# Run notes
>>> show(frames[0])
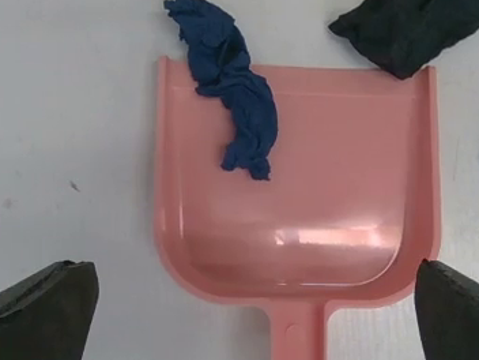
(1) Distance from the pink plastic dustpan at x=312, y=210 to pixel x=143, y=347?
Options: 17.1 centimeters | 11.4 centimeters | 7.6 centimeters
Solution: 11.4 centimeters
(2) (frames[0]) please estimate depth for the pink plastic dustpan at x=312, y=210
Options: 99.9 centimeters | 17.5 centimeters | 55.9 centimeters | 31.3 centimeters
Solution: 31.3 centimeters
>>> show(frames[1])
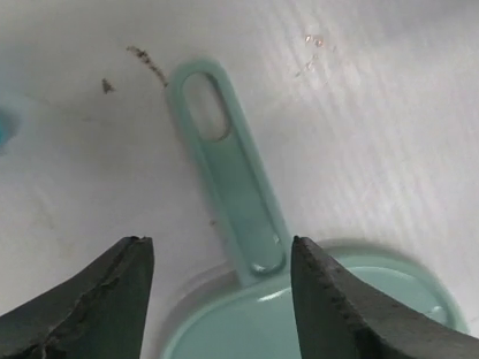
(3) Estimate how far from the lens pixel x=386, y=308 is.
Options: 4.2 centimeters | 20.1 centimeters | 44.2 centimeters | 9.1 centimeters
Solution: 9.1 centimeters
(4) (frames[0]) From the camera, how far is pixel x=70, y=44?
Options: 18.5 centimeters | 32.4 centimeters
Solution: 32.4 centimeters
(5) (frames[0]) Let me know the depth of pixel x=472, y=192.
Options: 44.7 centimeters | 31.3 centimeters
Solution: 31.3 centimeters
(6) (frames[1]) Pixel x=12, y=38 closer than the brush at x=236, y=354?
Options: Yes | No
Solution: Yes
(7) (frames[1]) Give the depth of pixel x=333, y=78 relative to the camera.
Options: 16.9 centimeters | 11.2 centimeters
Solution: 16.9 centimeters
